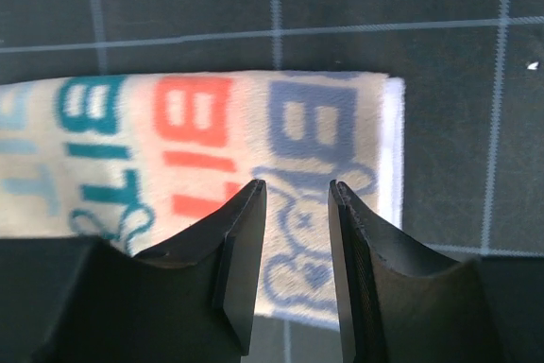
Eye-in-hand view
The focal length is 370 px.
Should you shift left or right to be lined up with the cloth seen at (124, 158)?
Left for the cloth seen at (124, 158).
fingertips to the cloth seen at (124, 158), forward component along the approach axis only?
Roughly 0.040 meters.
